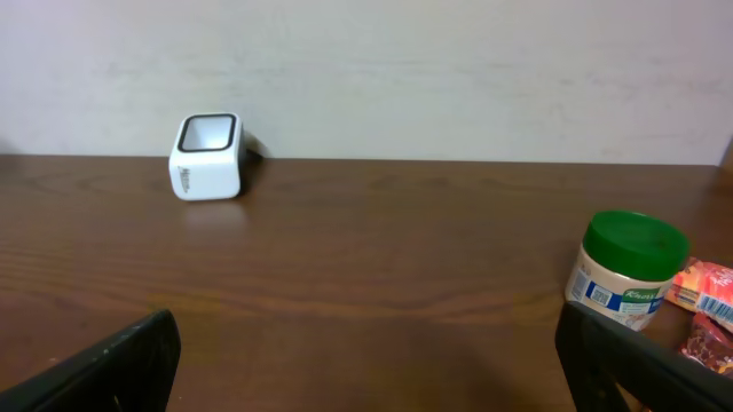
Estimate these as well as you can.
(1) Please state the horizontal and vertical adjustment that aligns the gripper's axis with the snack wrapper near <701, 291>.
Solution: Move 0.29 m right and 0.13 m down.
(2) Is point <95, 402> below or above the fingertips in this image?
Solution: Point <95, 402> appears below the fingertips in the image.
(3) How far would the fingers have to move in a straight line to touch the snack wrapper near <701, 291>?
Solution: Around 0.37 m to the snack wrapper near <701, 291>.
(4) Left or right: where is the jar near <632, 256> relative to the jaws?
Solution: That's right.
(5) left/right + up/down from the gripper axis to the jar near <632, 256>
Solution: Move 0.20 m right and 0.08 m down.
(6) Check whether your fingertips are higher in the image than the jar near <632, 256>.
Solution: No.
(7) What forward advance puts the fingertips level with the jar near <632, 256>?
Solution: Around 0.16 m forward.
